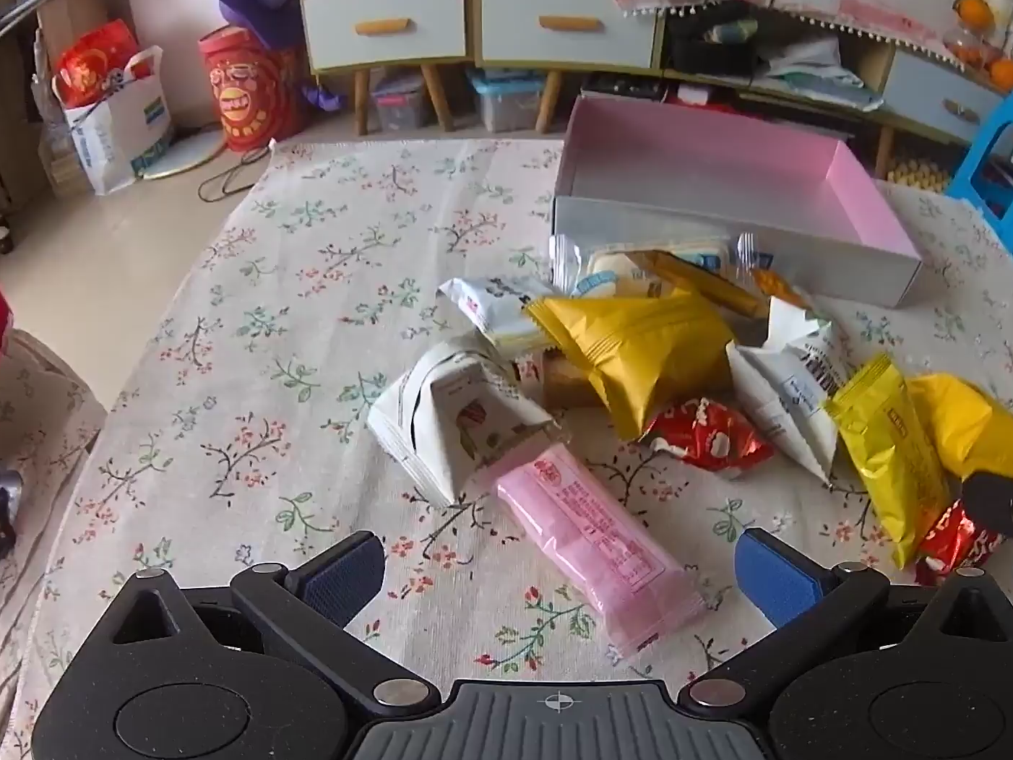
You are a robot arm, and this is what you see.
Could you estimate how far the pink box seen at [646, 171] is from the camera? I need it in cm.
41.9
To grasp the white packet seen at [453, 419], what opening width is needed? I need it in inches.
2.4
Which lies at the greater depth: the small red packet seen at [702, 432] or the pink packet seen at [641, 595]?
small red packet
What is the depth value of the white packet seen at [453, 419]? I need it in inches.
8.7
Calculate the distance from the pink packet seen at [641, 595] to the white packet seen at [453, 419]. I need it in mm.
103
